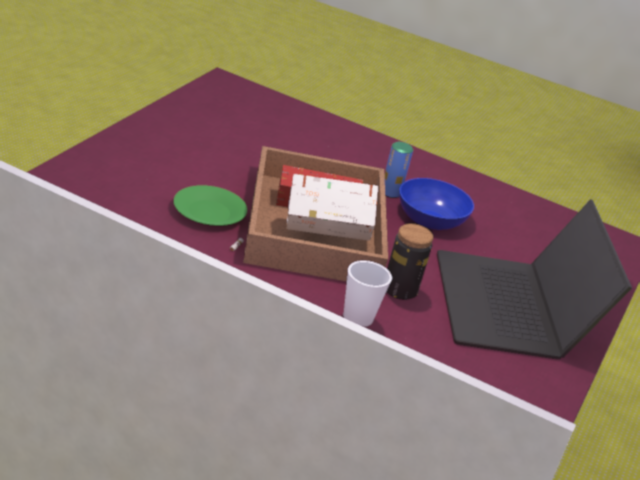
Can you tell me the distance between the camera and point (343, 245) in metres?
2.49

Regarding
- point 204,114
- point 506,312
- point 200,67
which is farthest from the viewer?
point 200,67

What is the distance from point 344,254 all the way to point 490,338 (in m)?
0.35

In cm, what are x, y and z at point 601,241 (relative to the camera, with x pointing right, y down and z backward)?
(60.1, 0.3, -235.6)

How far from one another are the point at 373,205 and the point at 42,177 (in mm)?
749

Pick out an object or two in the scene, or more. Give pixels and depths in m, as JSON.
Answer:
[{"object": "cup", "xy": [365, 291], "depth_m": 2.192}, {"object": "plate", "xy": [210, 205], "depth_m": 2.523}]

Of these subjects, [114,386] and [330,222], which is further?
[330,222]

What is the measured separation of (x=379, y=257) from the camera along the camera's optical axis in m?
2.35

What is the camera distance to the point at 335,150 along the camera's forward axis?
2882 mm

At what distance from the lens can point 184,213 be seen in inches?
96.33

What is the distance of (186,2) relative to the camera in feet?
18.59

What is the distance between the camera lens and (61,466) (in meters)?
2.42

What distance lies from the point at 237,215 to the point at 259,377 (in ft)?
1.79

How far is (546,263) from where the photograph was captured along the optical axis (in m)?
2.51

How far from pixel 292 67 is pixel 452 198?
2670mm

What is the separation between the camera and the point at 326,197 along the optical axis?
241.5 cm

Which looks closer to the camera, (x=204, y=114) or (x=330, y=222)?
(x=330, y=222)

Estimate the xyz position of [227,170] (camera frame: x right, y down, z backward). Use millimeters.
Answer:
(-225, -169, -2682)
